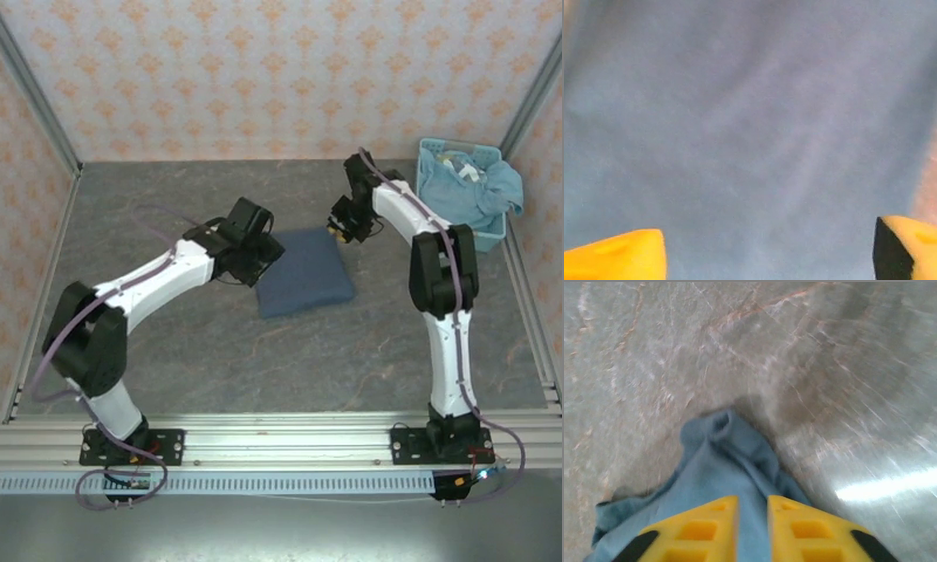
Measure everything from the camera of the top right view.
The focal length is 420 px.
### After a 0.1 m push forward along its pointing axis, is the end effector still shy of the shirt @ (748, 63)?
yes

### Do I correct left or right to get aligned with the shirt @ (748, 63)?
left

